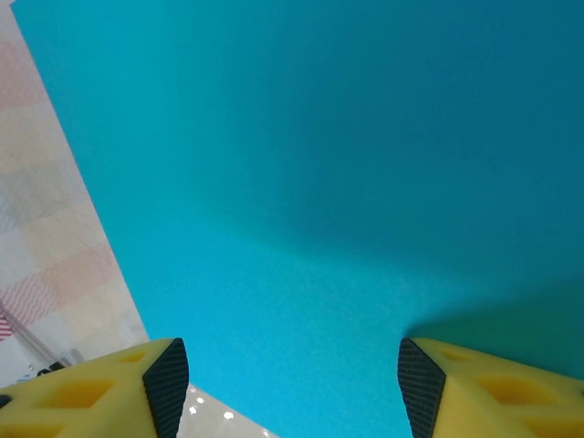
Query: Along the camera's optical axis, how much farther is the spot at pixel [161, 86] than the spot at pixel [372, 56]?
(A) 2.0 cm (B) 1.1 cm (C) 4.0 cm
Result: C
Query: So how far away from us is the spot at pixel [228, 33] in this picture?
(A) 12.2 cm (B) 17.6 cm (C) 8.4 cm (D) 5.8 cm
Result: C
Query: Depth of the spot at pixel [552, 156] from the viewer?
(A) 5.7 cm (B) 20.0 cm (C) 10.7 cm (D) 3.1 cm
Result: A
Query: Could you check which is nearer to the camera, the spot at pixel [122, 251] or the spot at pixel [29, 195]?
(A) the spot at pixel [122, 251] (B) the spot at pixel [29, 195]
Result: A
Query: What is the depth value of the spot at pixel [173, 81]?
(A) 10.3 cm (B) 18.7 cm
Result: A
